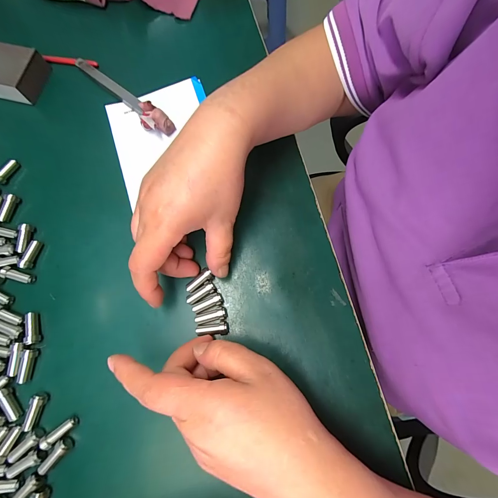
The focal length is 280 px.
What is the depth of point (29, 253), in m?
0.249
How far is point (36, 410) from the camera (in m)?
0.216
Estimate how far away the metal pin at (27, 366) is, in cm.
23.0
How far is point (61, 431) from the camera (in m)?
0.214
